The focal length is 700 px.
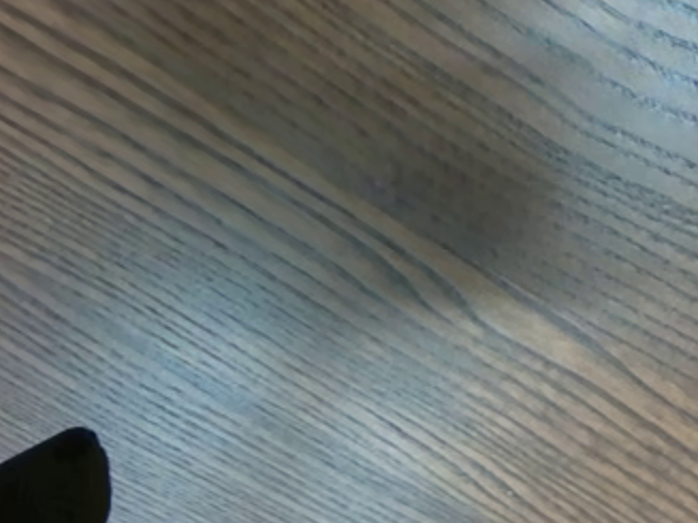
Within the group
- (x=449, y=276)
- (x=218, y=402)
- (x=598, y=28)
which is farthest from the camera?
(x=218, y=402)

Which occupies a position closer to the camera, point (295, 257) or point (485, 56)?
point (485, 56)

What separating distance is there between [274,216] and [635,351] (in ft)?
0.358

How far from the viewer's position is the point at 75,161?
0.638 feet

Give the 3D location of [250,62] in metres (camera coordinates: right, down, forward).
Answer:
(-0.024, -0.050, 0.178)

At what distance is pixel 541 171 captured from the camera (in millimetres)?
177

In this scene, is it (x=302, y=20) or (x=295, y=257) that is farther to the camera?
(x=295, y=257)

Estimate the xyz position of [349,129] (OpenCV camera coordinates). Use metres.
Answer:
(0.000, -0.034, 0.180)

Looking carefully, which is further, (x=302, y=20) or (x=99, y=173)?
(x=99, y=173)

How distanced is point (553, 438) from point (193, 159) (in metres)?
0.132

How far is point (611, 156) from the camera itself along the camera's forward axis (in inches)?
6.80

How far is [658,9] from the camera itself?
0.517 ft

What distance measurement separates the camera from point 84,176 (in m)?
0.196

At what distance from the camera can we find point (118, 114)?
18.8cm

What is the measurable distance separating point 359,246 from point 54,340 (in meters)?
0.094

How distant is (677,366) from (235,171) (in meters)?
0.136

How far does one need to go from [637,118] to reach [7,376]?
194 mm

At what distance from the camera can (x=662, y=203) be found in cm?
17.5

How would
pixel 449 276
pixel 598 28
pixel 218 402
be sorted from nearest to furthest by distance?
pixel 598 28, pixel 449 276, pixel 218 402

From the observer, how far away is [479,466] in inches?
8.42

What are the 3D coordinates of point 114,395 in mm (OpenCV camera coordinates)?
(-68, 39, 221)

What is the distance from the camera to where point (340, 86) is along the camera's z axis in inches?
6.95

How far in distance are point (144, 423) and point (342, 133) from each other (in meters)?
0.109
